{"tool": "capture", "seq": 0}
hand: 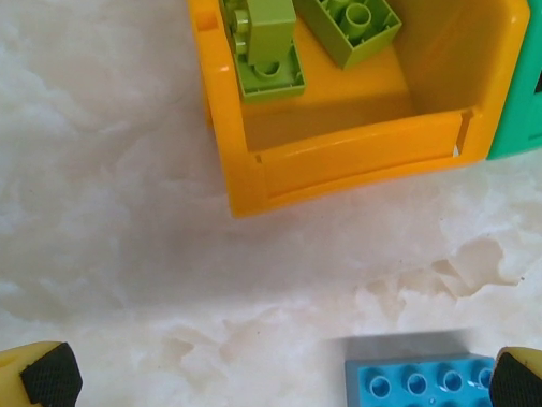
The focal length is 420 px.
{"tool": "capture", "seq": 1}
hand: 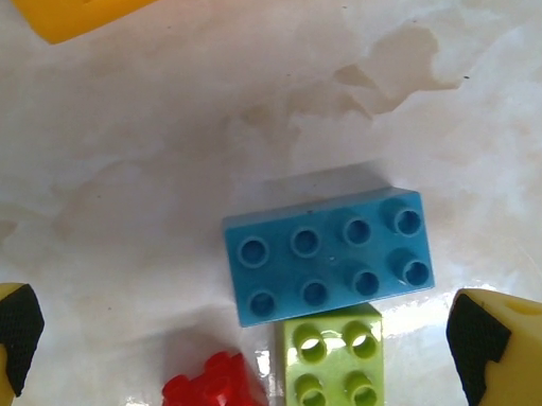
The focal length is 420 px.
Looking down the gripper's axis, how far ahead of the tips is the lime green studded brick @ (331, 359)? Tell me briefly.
Estimated 0.8 in.
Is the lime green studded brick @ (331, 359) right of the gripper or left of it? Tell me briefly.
Looks like right.
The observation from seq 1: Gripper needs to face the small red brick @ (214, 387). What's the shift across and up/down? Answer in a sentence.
It needs 0.3 in left and 1.8 in down.
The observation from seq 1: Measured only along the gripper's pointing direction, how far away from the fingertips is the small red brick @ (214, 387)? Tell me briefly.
Approx. 0.5 in.
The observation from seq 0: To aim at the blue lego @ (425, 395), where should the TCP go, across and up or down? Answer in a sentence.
Adjust 2.4 in right and 3.0 in down.
